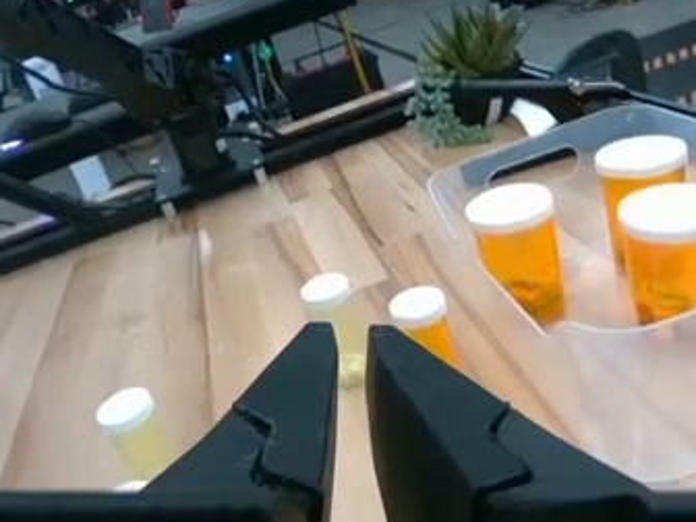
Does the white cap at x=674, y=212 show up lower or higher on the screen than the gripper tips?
higher
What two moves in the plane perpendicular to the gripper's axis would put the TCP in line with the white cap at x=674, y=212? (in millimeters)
right: 162 mm and down: 42 mm
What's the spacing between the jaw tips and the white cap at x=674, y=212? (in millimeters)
about 254 mm
